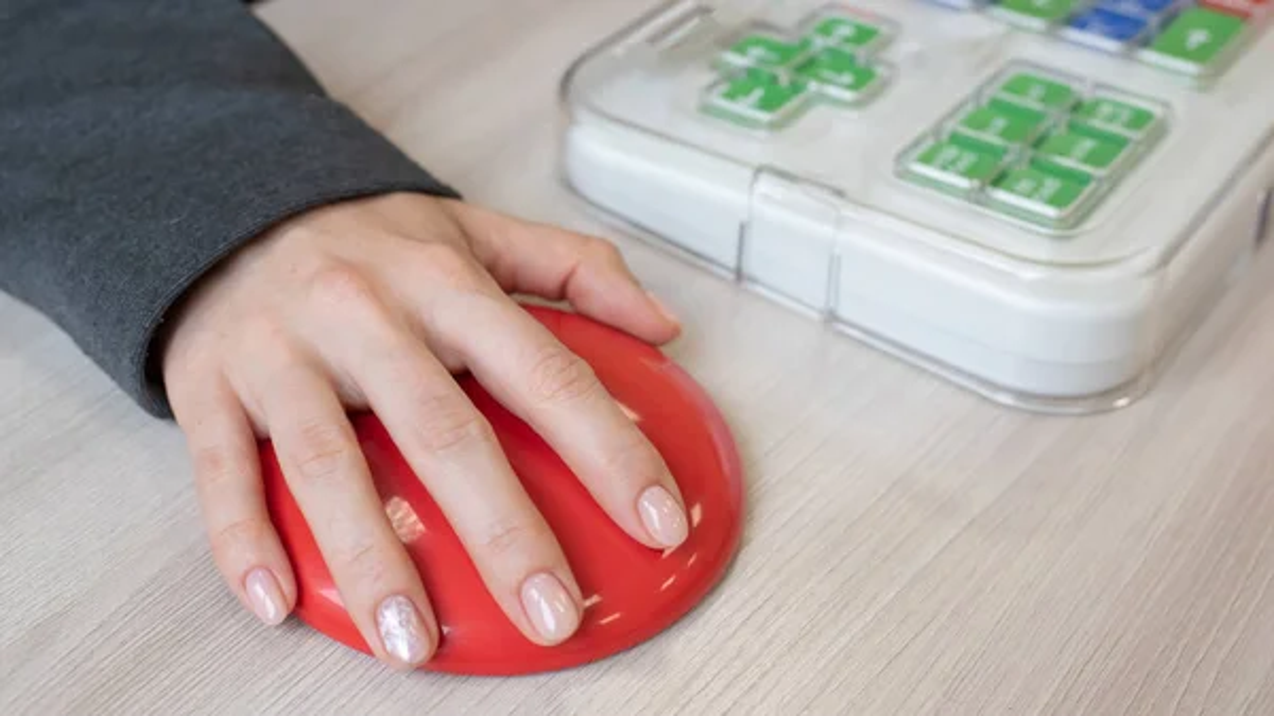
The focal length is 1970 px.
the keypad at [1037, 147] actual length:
82 millimetres
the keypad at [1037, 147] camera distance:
600 millimetres
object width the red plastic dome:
118 millimetres
